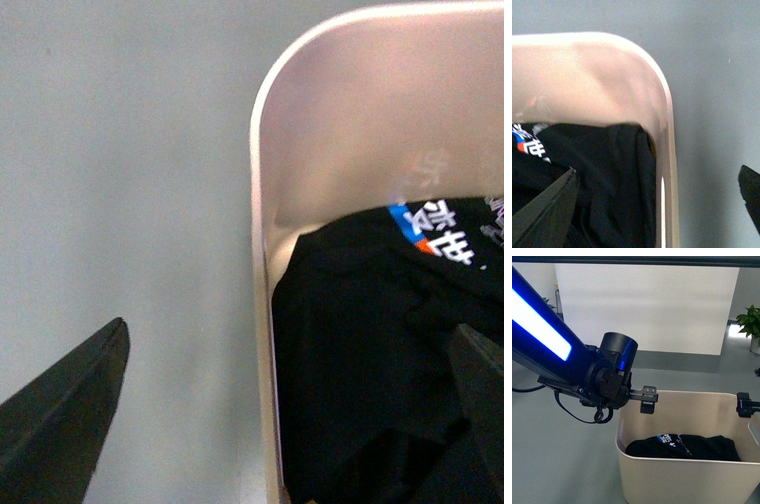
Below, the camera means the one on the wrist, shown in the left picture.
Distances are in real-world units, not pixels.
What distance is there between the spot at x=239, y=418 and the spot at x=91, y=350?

Approximately 10.6 inches.

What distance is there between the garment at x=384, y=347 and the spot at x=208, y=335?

Approximately 5.5 inches.

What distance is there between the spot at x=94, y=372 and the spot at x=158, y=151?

Approximately 13.8 inches.

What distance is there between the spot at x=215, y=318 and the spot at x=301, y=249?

Approximately 3.7 inches.

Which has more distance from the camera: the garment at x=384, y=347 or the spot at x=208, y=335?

The spot at x=208, y=335.

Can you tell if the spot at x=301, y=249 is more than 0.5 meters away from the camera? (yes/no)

No.

